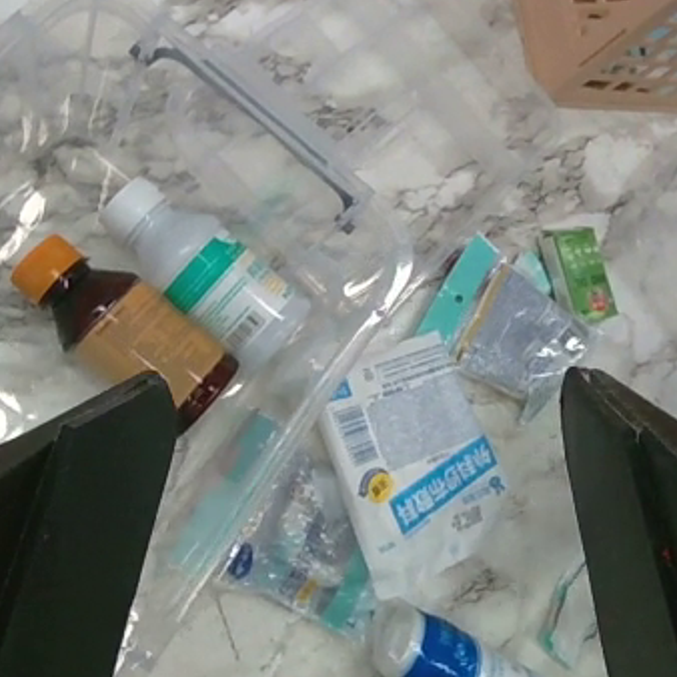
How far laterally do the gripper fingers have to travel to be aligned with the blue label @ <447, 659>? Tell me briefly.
Around 0.028 metres right.

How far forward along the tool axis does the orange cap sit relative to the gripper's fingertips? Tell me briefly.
Approx. 0.135 metres.

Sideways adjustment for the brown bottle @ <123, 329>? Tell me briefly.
Around 0.108 metres left.

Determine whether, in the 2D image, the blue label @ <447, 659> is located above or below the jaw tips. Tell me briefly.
The blue label @ <447, 659> appears below the jaw tips in the 2D image.

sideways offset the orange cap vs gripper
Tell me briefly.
Estimate: 0.142 metres left.

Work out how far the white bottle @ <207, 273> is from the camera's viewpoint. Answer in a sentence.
I'd estimate 0.345 metres.

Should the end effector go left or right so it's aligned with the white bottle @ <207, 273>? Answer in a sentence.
The answer is left.

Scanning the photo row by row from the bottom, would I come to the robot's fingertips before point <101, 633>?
No.

